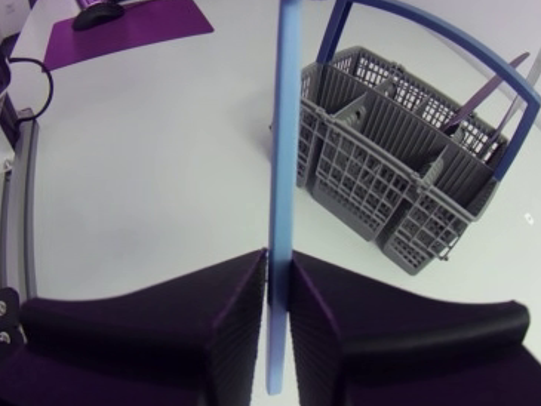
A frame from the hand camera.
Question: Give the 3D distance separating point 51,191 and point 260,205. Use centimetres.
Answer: 25.9 cm

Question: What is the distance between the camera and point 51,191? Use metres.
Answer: Looks like 0.352 m.

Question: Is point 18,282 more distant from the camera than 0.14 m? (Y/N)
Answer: Y.

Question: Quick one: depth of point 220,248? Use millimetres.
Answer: About 336 mm from the camera.

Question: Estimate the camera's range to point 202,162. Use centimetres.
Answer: Point 202,162 sits about 40.0 cm away.

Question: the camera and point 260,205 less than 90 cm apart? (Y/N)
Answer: Y.

